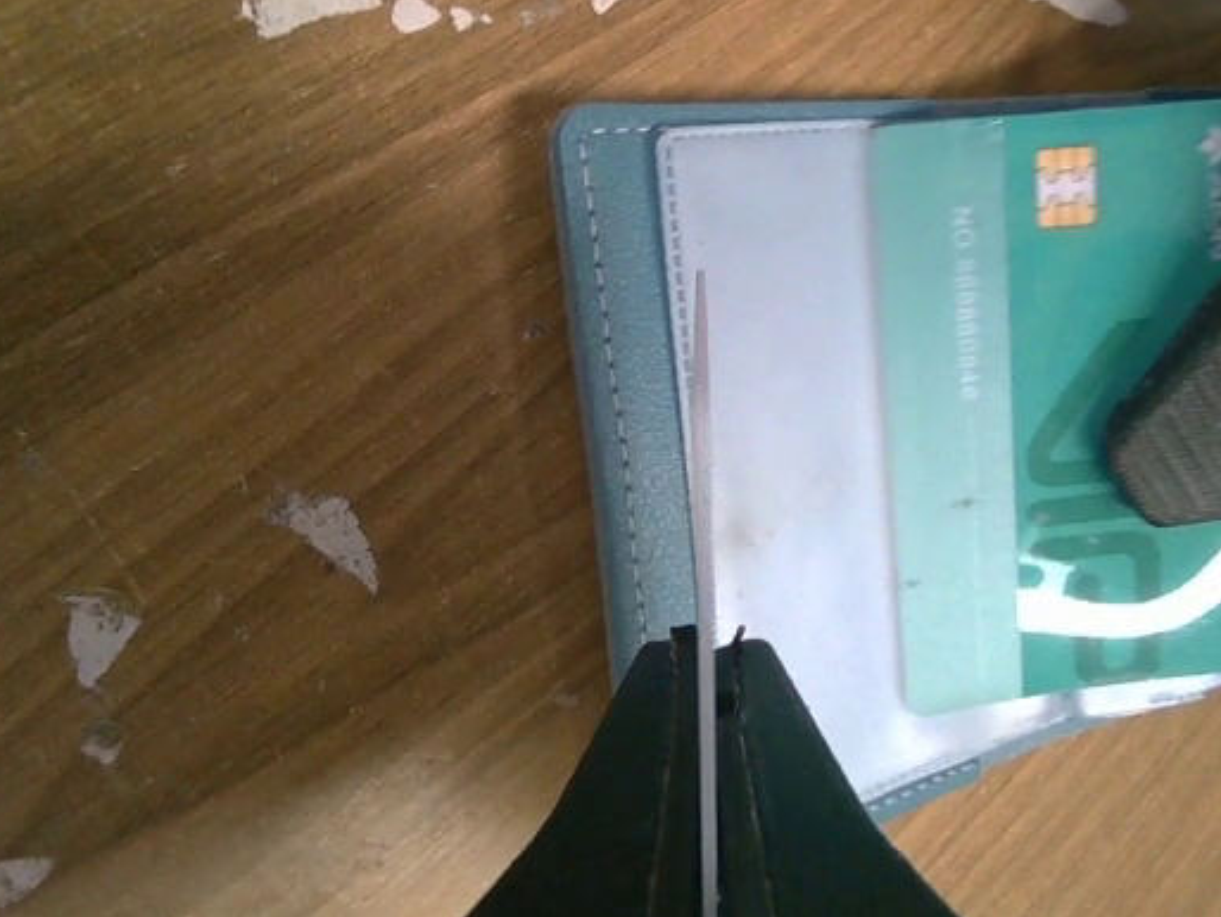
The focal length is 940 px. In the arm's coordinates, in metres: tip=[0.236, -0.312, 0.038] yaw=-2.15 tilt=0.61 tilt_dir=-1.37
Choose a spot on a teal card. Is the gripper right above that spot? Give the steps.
Teal card: pixel (1048, 243)
Where the gripper would land: (620, 630)
Error right in the picture ≈ 0.058 m
Error up in the picture ≈ 0.049 m
Picture right, in the arm's axes = (cos(yaw), sin(yaw)) = (cos(-2.15), sin(-2.15)) = (-0.547, -0.837)
Picture up, in the arm's axes = (-sin(yaw), cos(yaw)) = (0.837, -0.547)
Move = error right × picture right + error up × picture up = 0.058 × (-0.547, -0.837) + 0.049 × (0.837, -0.547) = (0.009, -0.075) m
Goal = tip + move = (0.236, -0.312) + (0.009, -0.075) = (0.245, -0.387) m
Length of the move = √(0.009² + (-0.075)²) = 0.076 m
Lined up (within 0.02 m)? 0.076 ≥ 0.02, so no
